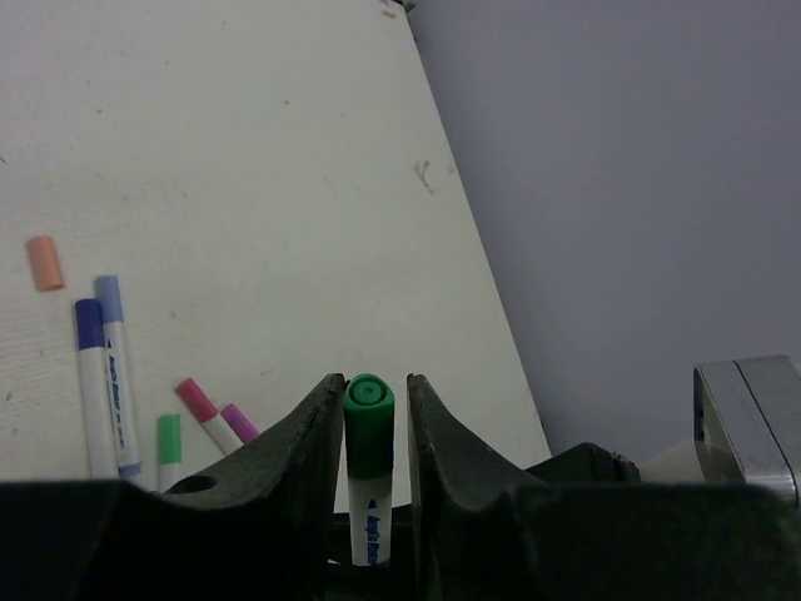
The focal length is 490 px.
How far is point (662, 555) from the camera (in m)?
0.031
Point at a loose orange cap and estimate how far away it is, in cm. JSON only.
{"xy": [45, 263], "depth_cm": 27.7}
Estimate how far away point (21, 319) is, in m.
0.269
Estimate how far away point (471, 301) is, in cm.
63.1
